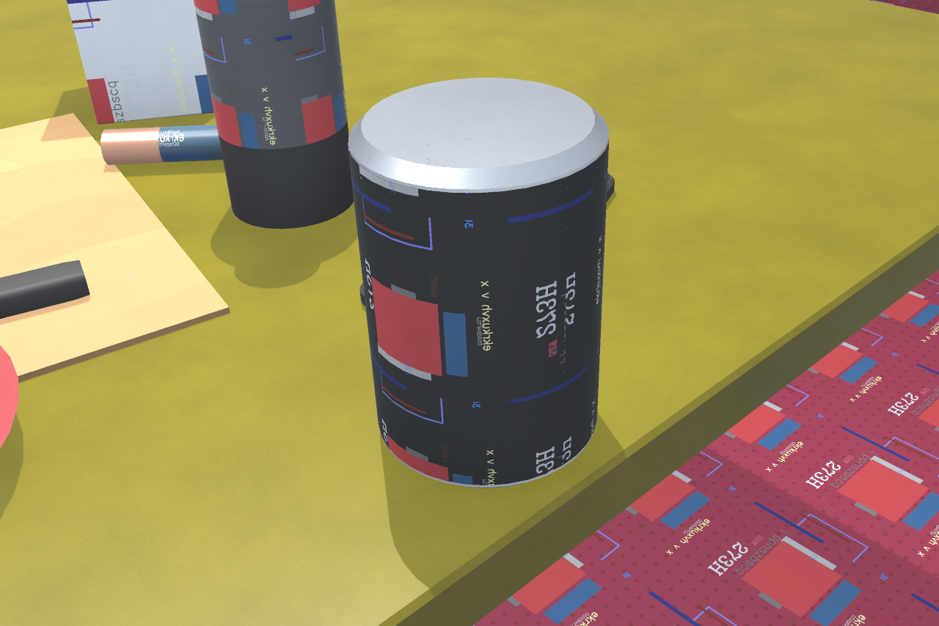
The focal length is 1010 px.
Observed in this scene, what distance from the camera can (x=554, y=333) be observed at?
0.287m

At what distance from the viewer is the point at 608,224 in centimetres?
46.0

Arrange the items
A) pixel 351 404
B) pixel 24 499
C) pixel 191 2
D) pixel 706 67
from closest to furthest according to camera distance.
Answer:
pixel 24 499, pixel 351 404, pixel 191 2, pixel 706 67

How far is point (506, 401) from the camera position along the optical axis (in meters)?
0.293

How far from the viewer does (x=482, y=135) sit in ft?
0.900

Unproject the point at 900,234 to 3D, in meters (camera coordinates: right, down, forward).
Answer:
(0.190, -0.035, 0.443)

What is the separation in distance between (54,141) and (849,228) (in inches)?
16.44

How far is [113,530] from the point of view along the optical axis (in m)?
0.307

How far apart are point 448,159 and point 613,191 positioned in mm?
235

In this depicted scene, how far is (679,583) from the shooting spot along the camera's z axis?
44.31 inches

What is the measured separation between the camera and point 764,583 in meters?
1.122

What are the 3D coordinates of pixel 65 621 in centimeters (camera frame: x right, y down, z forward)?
(-11.2, 8.5, 27.8)

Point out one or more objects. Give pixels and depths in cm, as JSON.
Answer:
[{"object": "battery", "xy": [161, 144], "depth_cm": 51.6}]

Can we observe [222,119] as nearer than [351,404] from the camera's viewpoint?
No

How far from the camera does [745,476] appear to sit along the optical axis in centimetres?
126.7

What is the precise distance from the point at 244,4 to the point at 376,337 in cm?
18.3

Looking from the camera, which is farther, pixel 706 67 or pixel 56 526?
pixel 706 67
